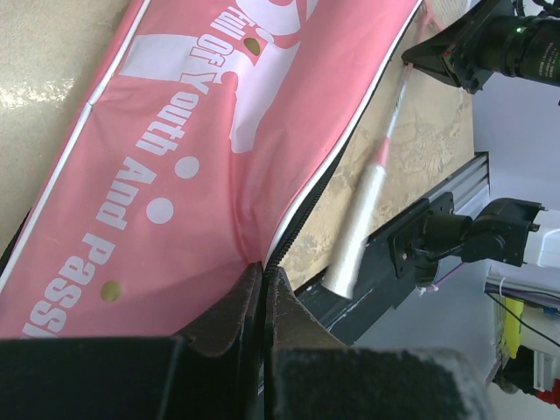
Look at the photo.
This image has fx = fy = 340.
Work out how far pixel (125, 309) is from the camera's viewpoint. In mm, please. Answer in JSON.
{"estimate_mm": 150}
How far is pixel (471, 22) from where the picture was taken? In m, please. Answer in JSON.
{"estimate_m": 0.382}
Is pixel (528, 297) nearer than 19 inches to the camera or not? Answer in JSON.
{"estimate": false}
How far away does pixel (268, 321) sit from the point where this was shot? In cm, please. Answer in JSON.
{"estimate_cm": 8.4}
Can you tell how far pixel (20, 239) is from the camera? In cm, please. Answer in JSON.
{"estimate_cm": 17.7}
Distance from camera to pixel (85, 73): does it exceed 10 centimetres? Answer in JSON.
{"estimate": true}
